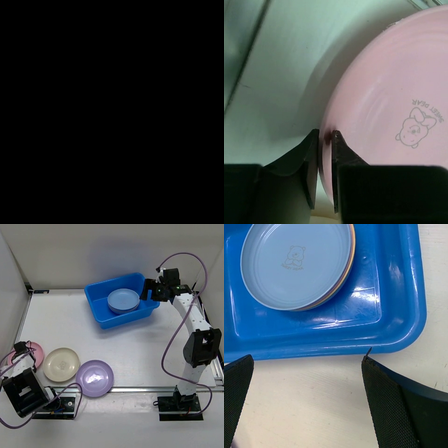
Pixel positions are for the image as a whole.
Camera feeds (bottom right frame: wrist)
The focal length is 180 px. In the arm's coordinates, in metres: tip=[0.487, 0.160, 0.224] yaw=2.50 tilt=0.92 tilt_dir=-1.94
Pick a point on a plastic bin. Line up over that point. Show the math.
Plastic bin: at (398, 317)
Where the gripper would land: (330, 351)
Gap right in the image ≈ 0.080 m
Gap up in the image ≈ 0.045 m
Image right, in the arm's axes = (cos(yaw), sin(yaw)) = (cos(2.50), sin(2.50)) = (-0.801, 0.598)
Image up, in the arm's axes = (-sin(yaw), cos(yaw)) = (-0.598, -0.801)
Move = gap right × image right + gap up × image up = 0.080 × (-0.801, 0.598) + 0.045 × (-0.598, -0.801) = (-0.091, 0.012) m
New position = tip + move = (0.487, 0.160) + (-0.091, 0.012) = (0.396, 0.172) m
Distance to move = √((-0.091)² + 0.012²) = 0.092 m
Lined up to begin with (within 0.02 m)? 0.092 ≥ 0.02, so no
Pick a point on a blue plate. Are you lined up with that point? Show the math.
Blue plate: at (298, 263)
Where the gripper would land: (330, 351)
Gap right in the image ≈ -0.090 m
Gap up in the image ≈ 0.155 m
Image right, in the arm's axes = (cos(yaw), sin(yaw)) = (cos(2.50), sin(2.50)) = (-0.801, 0.598)
Image up, in the arm's axes = (-sin(yaw), cos(yaw)) = (-0.598, -0.801)
Move = gap right × image right + gap up × image up = -0.090 × (-0.801, 0.598) + 0.155 × (-0.598, -0.801) = (-0.021, -0.178) m
New position = tip + move = (0.487, 0.160) + (-0.021, -0.178) = (0.466, -0.018) m
Distance to move = √((-0.021)² + (-0.178)²) = 0.179 m
Lined up (within 0.02 m)? 0.179 ≥ 0.02, so no
